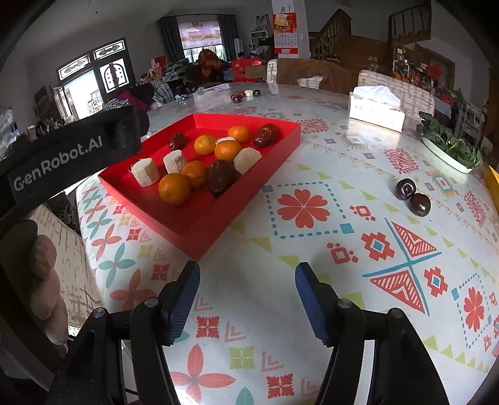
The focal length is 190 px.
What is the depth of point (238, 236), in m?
0.174
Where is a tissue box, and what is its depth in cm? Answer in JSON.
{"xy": [362, 108], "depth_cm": 32.5}
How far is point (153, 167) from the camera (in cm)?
23.8
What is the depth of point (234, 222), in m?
0.186
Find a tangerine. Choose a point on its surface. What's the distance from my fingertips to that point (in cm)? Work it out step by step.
Where the fingertips would meet: pixel (247, 268), depth: about 12.9 cm
Tangerine: pixel (174, 187), depth: about 18.7 cm
Ahead = object depth - fingertip depth = 18.7 - 12.9 = 5.8 cm
Right of the fingertips: about -7.5 cm
Down from the fingertips: about -6.5 cm
Total distance = sqrt(ahead^2 + right^2 + down^2) = sqrt(5.8^2 + (-7.5)^2 + (-6.5)^2) = 11.5 cm
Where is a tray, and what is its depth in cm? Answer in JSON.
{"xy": [206, 220], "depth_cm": 15.1}
